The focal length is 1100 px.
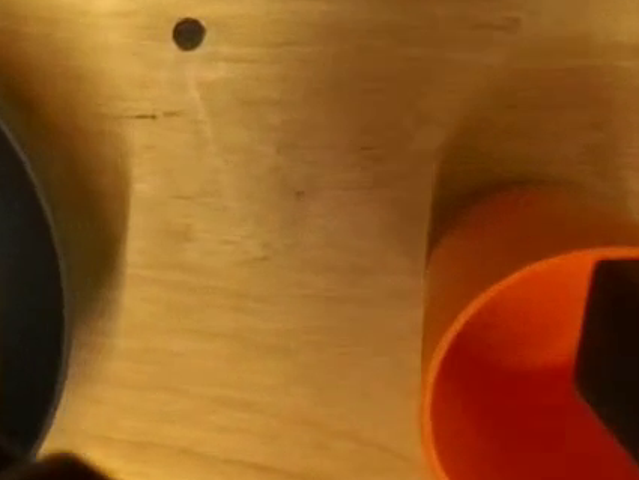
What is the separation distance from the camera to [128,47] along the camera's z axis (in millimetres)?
314

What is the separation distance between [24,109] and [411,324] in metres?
0.132

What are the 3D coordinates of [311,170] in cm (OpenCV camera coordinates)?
(-0.3, -2.0, 32.8)

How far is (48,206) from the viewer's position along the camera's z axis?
263 millimetres

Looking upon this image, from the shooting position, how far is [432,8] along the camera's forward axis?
1.027 ft

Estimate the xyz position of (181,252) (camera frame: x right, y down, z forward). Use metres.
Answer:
(-0.042, 0.004, 0.335)

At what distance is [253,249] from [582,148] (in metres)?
0.096

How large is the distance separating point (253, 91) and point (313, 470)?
0.406 feet

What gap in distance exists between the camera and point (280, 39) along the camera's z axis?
1.033 feet

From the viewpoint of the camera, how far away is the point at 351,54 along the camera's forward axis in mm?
317

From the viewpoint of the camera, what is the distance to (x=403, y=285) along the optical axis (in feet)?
1.115

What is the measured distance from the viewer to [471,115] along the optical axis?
12.72 inches

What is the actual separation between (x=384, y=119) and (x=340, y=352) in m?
0.074

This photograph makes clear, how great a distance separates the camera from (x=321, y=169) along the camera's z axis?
328 mm

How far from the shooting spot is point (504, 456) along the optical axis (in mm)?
307

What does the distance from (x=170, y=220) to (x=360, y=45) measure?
0.076m

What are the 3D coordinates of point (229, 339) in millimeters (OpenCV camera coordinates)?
(-28, 31, 345)
